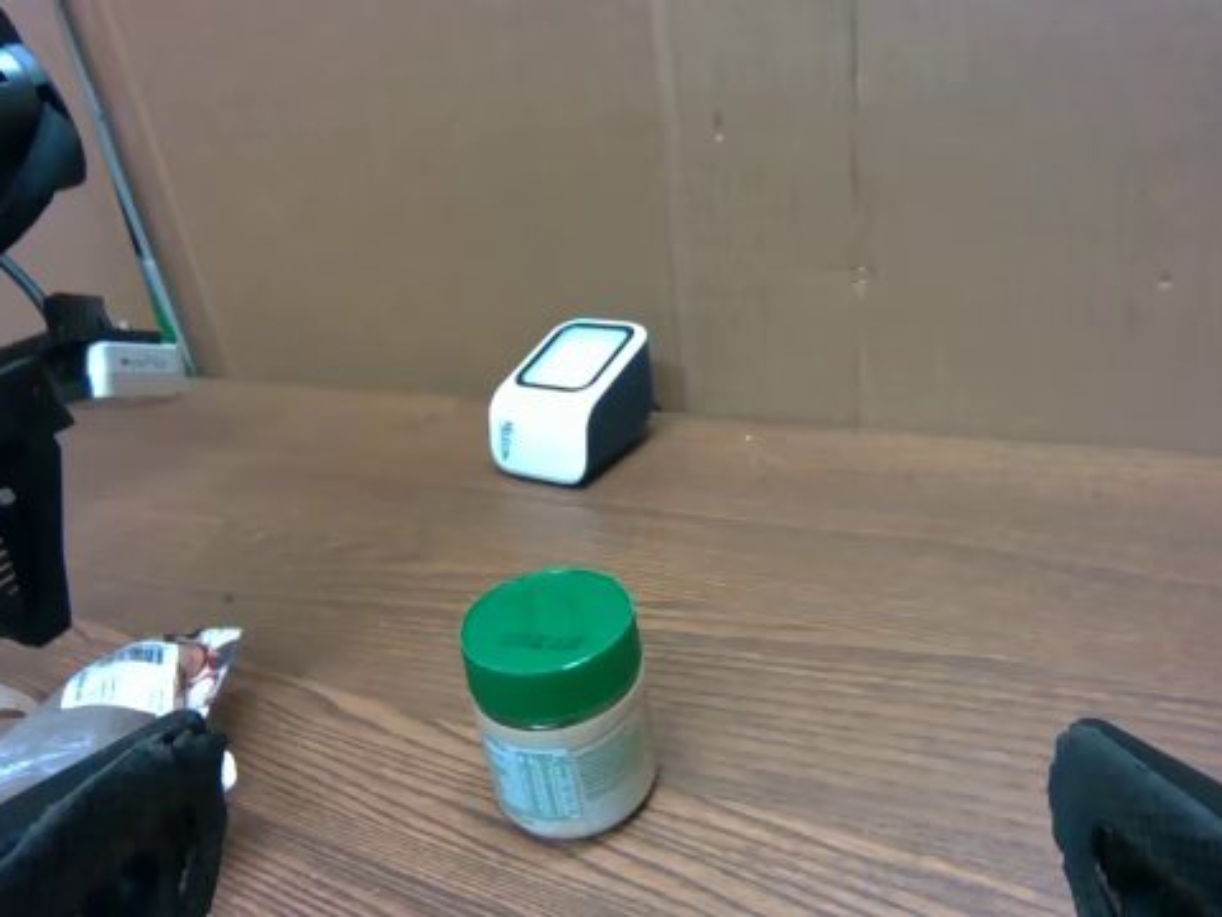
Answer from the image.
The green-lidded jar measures 61 millimeters across.
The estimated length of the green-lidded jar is 100 millimeters.
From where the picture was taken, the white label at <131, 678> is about 345 millimeters away.
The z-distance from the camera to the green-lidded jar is 301 millimeters.
